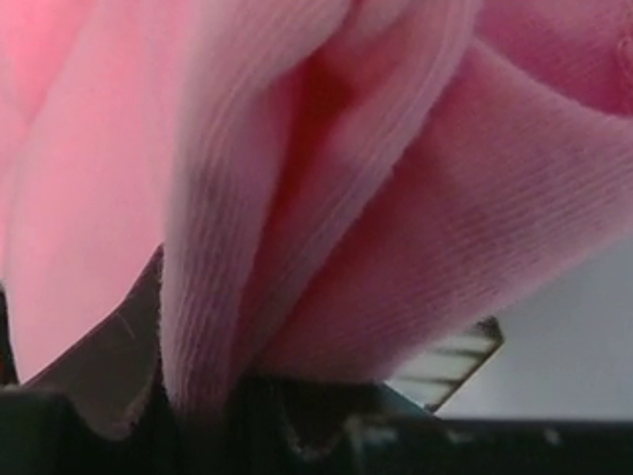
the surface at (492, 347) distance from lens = 17in
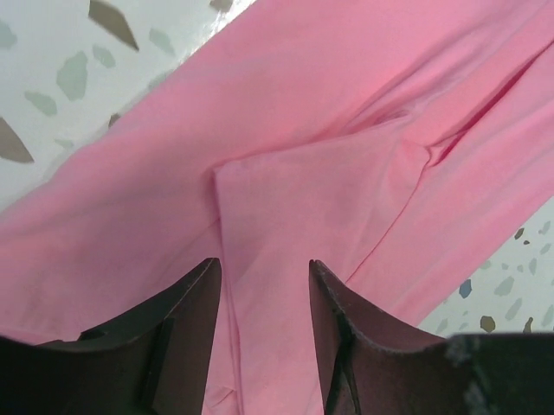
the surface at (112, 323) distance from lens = 3in
